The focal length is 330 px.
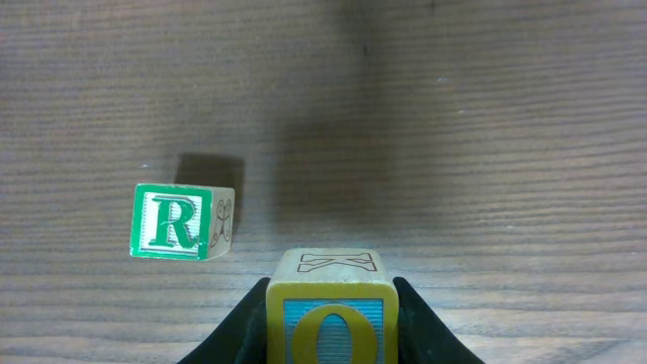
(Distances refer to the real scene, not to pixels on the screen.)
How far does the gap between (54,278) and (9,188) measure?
1.88 inches

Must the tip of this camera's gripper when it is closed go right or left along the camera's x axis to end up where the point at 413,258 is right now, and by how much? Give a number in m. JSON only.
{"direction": "right", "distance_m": 0.042}

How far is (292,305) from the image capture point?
0.07m

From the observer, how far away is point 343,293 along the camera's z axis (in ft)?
0.24

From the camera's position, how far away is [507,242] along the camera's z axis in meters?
0.15

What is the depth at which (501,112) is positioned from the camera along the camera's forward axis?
0.15 metres

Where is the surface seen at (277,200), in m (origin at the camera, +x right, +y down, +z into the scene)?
(-0.023, 0.009, 0.154)

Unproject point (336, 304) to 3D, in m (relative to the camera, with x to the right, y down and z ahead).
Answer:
(0.002, 0.028, 0.074)

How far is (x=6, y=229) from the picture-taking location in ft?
0.51

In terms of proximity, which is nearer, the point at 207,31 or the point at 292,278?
the point at 292,278

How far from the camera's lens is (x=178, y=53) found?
0.15 m

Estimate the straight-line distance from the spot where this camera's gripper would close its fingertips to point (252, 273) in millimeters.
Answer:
68

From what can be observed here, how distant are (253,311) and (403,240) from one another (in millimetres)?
94

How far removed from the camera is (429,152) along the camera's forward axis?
0.15 m

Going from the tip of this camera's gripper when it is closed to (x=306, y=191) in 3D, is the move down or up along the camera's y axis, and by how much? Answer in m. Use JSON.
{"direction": "up", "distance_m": 0.029}

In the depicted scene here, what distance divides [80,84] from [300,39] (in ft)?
0.35

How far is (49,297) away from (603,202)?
0.27m

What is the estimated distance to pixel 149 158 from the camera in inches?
6.08

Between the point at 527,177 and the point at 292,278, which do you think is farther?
the point at 527,177

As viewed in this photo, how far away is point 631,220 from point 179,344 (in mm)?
220

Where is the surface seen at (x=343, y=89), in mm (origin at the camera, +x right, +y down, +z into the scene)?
(8, -43, 154)

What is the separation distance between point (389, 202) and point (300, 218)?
0.138 feet

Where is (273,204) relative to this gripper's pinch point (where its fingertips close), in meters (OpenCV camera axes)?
(-0.023, -0.023, 0.059)

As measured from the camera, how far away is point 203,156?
154mm
